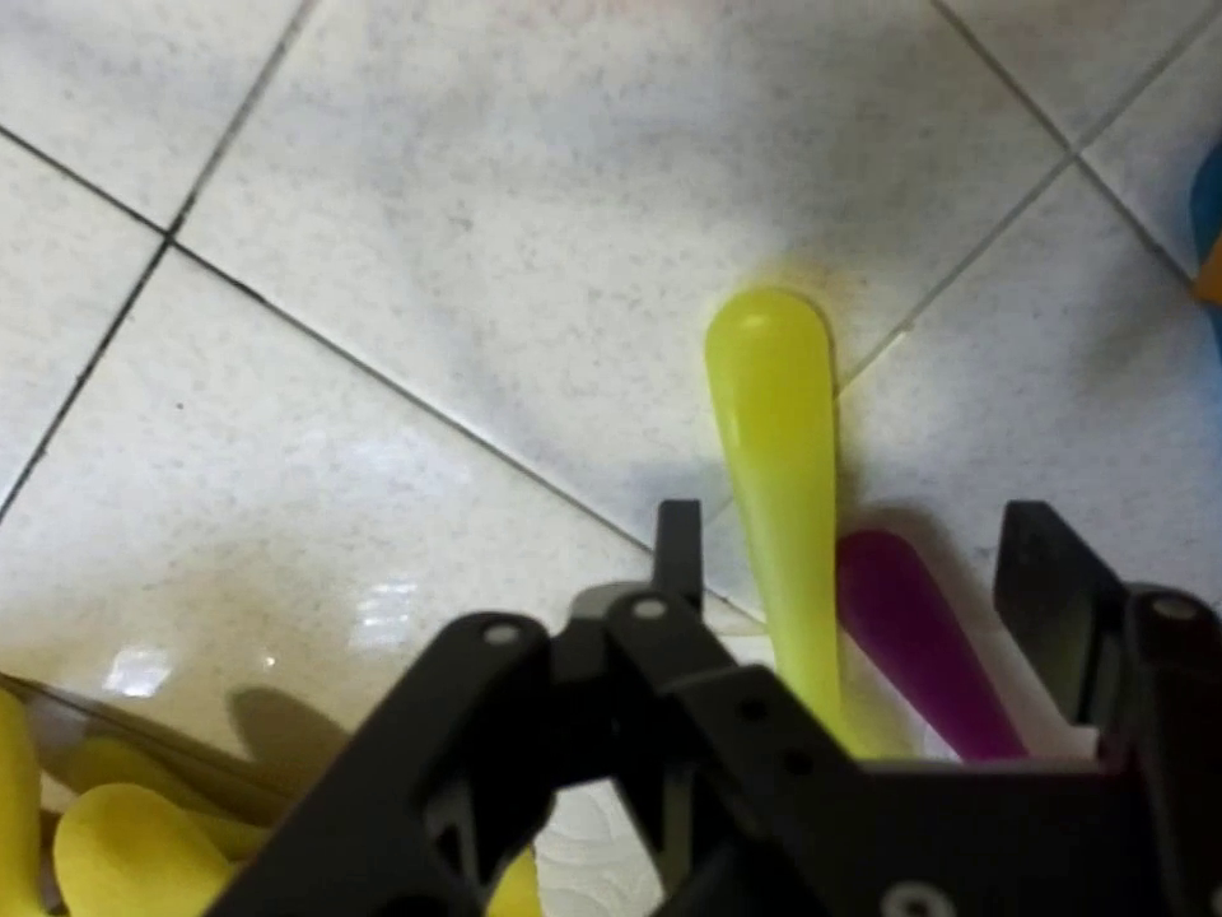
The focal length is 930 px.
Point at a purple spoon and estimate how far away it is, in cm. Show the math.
Position in the image: (913, 637)
Edges: (882, 674), (961, 630)
Apparent size = sqrt((961 - 882)^2 + (674 - 630)^2) = 90 px
Actual size: about 1.9 cm
Depth = focal length * actual size / apparent size = 930 * 1.9 / 90 = 19.6 cm
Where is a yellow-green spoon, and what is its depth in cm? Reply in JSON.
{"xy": [772, 446], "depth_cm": 17.0}
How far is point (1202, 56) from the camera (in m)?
0.149
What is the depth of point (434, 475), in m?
0.177
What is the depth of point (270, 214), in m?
0.150
